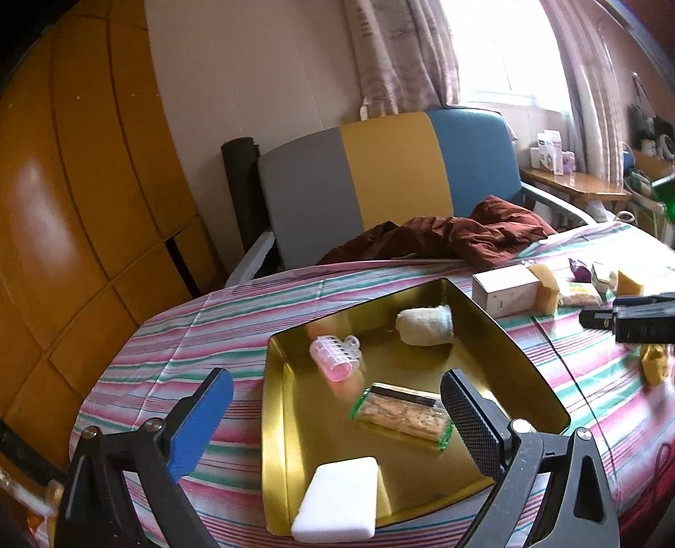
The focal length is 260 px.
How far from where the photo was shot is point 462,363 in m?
0.293

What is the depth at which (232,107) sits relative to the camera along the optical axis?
3.273 feet

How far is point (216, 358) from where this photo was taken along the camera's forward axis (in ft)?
1.439

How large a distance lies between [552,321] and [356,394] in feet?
1.024

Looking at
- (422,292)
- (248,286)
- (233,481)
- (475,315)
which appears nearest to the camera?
(233,481)

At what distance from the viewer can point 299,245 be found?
1080mm

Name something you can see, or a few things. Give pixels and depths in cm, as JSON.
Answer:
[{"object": "pink hair roller", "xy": [335, 358], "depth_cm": 31.8}, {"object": "white sponge", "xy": [339, 501], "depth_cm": 17.1}, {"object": "dark red cloth", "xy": [456, 237], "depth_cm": 45.1}, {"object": "cracker pack", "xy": [401, 415], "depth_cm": 23.8}, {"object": "gold tray", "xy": [523, 358], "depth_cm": 20.9}, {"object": "bandage roll", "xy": [424, 324], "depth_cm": 31.3}]

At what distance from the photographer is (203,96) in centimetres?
94.2

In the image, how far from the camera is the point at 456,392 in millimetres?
93

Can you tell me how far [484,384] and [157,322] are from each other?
2.689ft

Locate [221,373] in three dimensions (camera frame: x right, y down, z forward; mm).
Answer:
(-51, 35, 103)

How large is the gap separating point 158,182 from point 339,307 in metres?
1.153

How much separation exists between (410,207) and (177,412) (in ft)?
3.371

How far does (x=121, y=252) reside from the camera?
0.734 m

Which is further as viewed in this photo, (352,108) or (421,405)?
(352,108)

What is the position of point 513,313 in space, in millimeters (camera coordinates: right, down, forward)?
(268, 28, 325)

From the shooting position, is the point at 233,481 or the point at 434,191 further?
the point at 434,191

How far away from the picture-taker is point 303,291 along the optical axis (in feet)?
1.795
